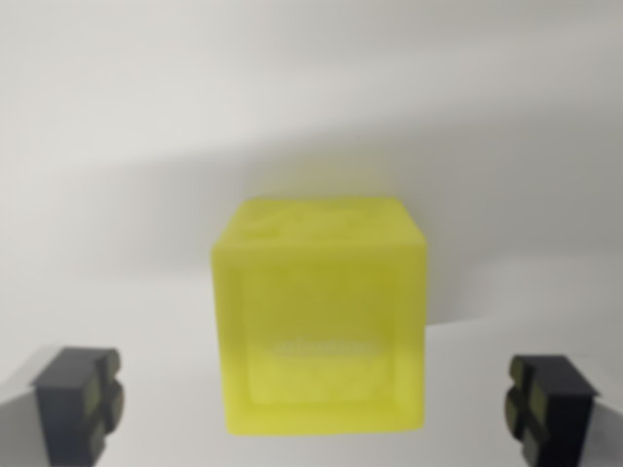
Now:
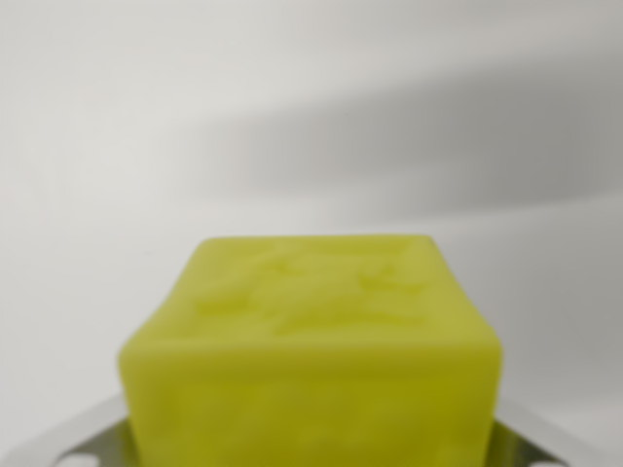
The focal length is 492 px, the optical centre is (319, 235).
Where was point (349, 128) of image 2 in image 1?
[364, 163]
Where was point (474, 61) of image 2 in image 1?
[565, 59]
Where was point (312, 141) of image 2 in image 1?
[306, 181]
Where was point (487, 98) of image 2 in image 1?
[582, 118]
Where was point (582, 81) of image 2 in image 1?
out of view
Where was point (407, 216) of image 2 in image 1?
[450, 294]
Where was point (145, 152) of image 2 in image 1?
[46, 196]
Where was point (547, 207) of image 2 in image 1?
out of view
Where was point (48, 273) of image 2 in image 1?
out of view
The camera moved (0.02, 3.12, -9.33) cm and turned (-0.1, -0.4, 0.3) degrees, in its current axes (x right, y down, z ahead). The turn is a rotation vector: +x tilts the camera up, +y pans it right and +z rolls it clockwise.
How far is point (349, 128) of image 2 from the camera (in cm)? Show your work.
Same point in image 1: (364, 163)
Lens distortion: small
With the camera's turn undone = (364, 163) rotated by (0.1, 0.4, -0.3) degrees = (367, 162)
Parallax in y = 162 − 128 = 34 px
Pixels from centre = 162 − 235 = -73 px
Depth = (focal length × move down − pixels from centre × move ahead) ÷ parallax = (492 × 3.12 − (-73) × (-9.33)) ÷ 34 = (1535.04 − 681.09) ÷ 34 = 853.95 ÷ 34 = 25.1 cm
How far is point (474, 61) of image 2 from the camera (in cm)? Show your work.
Same point in image 1: (565, 59)
Lens distortion: small
With the camera's turn undone = (565, 59) rotated by (0.1, 0.4, -0.3) degrees = (569, 56)
Parallax in x = 569 − 474 = 95 px
Pixels from centre = 569 − 319 = 250 px
Depth = (focal length × move right − pixels from centre × move ahead) ÷ parallax = (492 × 0.02 − 250 × (-9.33)) ÷ 95 = (9.84 − (-2332.5)) ÷ 95 = 2342.34 ÷ 95 = 24.7 cm
